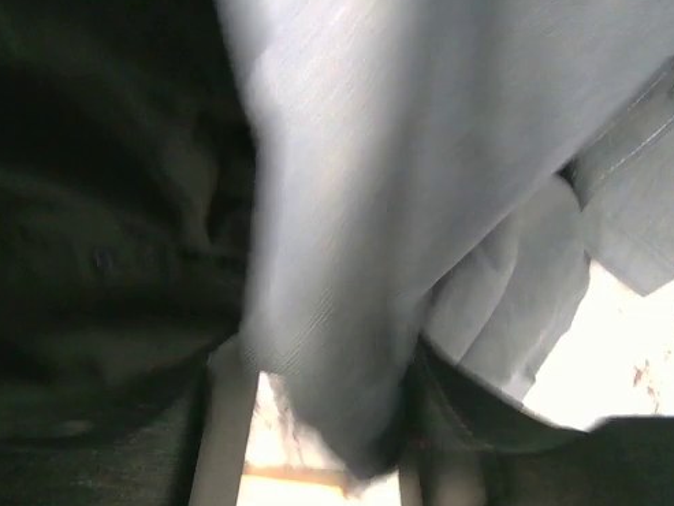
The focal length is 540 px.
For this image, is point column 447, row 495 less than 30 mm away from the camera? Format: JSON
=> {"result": false}
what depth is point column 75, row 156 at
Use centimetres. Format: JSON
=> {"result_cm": 25.2}
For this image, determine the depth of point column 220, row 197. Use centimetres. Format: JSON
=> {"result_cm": 33.7}
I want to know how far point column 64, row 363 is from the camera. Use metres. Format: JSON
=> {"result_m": 0.360}
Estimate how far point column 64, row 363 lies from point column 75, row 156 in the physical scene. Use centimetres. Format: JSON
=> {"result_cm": 17.2}
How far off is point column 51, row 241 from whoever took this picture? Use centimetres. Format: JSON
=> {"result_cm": 35.4}
